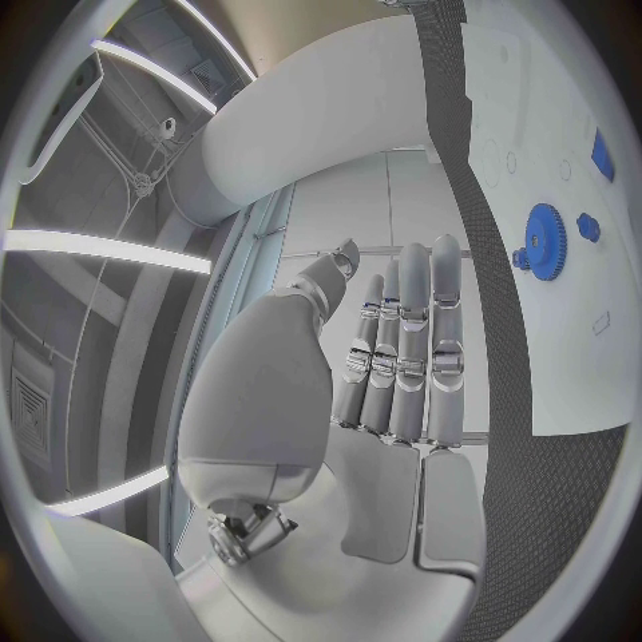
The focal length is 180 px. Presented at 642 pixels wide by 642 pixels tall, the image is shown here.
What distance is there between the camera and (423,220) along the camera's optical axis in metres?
1.035

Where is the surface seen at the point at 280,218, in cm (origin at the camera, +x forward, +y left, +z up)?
(222.5, 58.6, 110.2)

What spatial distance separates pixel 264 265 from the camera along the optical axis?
1.982m

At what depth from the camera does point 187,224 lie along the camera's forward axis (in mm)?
1490

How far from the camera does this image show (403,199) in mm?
1145

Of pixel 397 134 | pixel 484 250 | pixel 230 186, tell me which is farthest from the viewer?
pixel 230 186

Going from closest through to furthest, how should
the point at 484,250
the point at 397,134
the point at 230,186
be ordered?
the point at 484,250 < the point at 397,134 < the point at 230,186

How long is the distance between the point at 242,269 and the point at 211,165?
1031 millimetres

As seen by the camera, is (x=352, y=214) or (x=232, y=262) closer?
(x=352, y=214)

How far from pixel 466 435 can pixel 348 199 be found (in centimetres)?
145.0

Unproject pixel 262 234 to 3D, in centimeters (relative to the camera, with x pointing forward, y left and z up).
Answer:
(220.5, 80.8, 92.2)

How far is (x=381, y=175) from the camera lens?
1.306 m

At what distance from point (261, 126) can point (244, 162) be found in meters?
0.314

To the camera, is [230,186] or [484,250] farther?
[230,186]

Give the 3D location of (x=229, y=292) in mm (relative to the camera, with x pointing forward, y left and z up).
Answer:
(1788, 1019, 260)

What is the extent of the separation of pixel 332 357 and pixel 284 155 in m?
1.288

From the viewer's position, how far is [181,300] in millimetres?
1362

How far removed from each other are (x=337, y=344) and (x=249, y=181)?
138.9 centimetres

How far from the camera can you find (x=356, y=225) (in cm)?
120.8

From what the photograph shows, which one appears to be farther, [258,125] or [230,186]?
[230,186]

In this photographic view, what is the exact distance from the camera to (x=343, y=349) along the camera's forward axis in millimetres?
941

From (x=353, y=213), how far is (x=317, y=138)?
1.760 ft

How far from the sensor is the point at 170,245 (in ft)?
4.282
